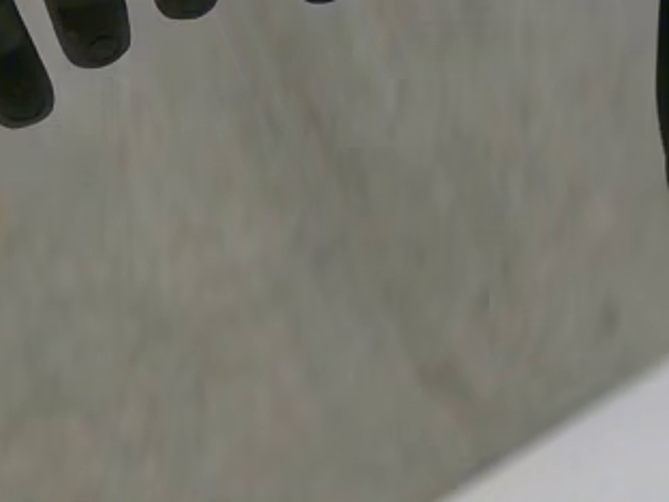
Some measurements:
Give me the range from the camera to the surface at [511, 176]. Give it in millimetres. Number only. 785
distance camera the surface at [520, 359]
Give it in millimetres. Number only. 789
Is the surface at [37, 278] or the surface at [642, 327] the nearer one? surface at [37, 278]
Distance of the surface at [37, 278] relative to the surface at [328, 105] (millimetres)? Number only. 280
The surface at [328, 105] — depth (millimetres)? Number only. 734
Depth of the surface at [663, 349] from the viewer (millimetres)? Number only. 834
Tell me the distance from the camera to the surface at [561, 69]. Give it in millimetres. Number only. 798
